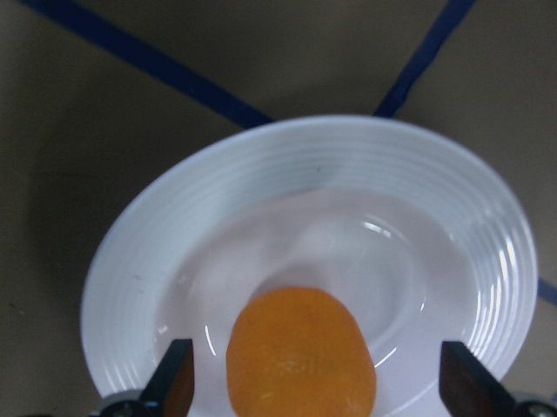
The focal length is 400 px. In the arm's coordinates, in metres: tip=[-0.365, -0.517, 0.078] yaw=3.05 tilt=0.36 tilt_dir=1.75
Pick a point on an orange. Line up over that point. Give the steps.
Orange: at (298, 360)
Where the gripper would land: (289, 256)
Gap right in the image ~ -0.002 m
Gap up in the image ~ -0.025 m
Image right, in the arm's axes = (cos(yaw), sin(yaw)) = (cos(3.05), sin(3.05)) = (-0.996, 0.091)
Image up, in the arm's axes = (-sin(yaw), cos(yaw)) = (-0.091, -0.996)
Move = gap right * image right + gap up * image up = -0.002 * (-0.996, 0.091) + (-0.025) * (-0.091, -0.996) = (0.004, 0.025) m
Goal = tip + move = (-0.365, -0.517) + (0.004, 0.025) = (-0.361, -0.492) m
Distance to move = sqrt(0.004**2 + 0.025**2) = 0.025 m
Lined up before moving (within 0.02 m)? 0.025 >= 0.02, so no
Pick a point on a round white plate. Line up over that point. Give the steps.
Round white plate: at (370, 210)
Where the gripper would land: (289, 256)
Gap right in the image ~ 0.039 m
Gap up in the image ~ 0.033 m
Image right, in the arm's axes = (cos(yaw), sin(yaw)) = (cos(3.05), sin(3.05)) = (-0.996, 0.091)
Image up, in the arm's axes = (-sin(yaw), cos(yaw)) = (-0.091, -0.996)
Move = gap right * image right + gap up * image up = 0.039 * (-0.996, 0.091) + 0.033 * (-0.091, -0.996) = (-0.042, -0.029) m
Goal = tip + move = (-0.365, -0.517) + (-0.042, -0.029) = (-0.407, -0.546) m
Distance to move = sqrt((-0.042)**2 + (-0.029)**2) = 0.051 m
Lined up before moving (within 0.02 m)? 0.051 >= 0.02, so no
